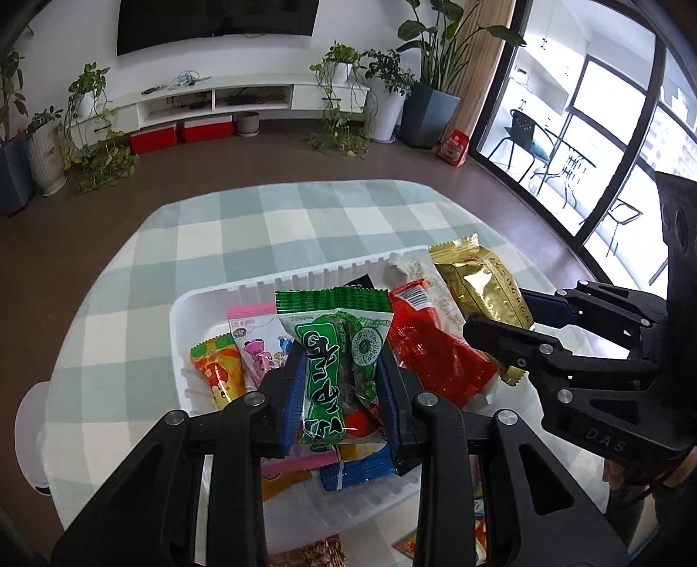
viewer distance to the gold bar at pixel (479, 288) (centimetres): 15
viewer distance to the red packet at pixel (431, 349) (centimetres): 20
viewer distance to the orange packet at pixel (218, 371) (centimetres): 16
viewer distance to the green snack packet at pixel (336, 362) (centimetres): 10
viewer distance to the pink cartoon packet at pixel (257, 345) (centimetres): 18
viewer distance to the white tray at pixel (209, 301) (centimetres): 21
